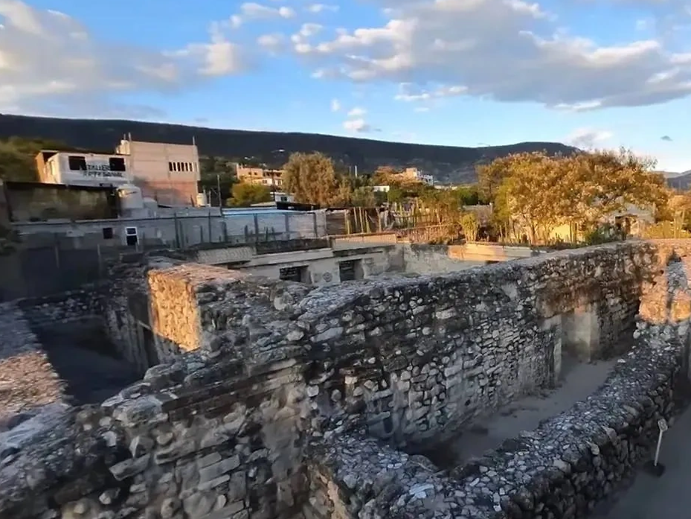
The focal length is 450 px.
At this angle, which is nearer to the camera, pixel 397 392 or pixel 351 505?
pixel 351 505

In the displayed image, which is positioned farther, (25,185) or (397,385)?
(25,185)

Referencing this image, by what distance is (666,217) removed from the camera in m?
20.4

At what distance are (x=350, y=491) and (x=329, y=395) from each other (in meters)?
0.95

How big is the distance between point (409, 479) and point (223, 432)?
1558mm

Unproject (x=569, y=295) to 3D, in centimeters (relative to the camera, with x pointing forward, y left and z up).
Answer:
(753, -372, -59)

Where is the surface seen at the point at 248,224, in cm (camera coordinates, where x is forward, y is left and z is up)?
(2296, 506, 181)

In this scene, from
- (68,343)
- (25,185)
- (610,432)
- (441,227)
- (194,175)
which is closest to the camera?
(610,432)

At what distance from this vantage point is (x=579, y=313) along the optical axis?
319 inches

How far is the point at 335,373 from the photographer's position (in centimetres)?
442

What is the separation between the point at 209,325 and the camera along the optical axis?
594 centimetres

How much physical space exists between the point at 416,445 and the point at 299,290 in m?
2.25

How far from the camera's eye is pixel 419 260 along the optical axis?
71.5 ft

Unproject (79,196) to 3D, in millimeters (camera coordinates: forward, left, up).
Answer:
(19272, 11721, 2782)

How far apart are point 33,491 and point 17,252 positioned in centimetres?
1429

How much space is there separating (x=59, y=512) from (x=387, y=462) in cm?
243

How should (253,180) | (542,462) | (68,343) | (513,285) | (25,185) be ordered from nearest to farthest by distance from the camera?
(542,462)
(513,285)
(68,343)
(25,185)
(253,180)

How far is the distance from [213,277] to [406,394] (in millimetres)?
3399

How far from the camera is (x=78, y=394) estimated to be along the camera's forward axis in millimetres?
6814

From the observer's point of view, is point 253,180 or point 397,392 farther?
point 253,180

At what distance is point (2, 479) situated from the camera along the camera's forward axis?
9.18 ft

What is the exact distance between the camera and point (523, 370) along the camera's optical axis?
6587 mm

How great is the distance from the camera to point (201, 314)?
6.08m
